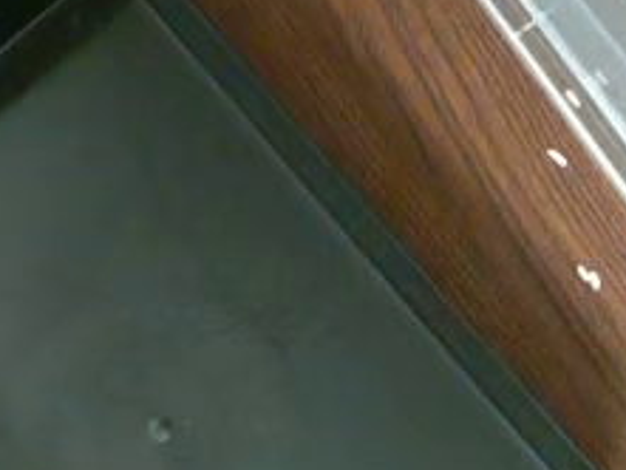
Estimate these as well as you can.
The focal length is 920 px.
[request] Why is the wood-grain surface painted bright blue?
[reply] It isn't blue; the wood-grain surface is brown.
[request] distance from camera to the spot at pixel (72, 202)?
[reply] approximately 29.6 cm
[request] In this picture, how far from the camera is the spot at pixel (168, 75)?
[reply] approximately 29.4 cm
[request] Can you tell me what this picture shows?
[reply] It is a close-up of a dark, flat, tray-like surface with a raised edge, next to a brown wood-grain surface with a few small white marks and a clear or pale object in the top right corner.
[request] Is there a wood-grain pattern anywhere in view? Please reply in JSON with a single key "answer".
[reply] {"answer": "yes"}
[request] How far from the camera would you say the spot at pixel (270, 414) is?
[reply] approximately 29.9 cm
[request] I want to know how far the black tray near (154, 389) is from the camera.
[reply] approximately 29.9 cm
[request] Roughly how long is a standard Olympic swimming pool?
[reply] An Olympic swimming pool is 50 metres long.
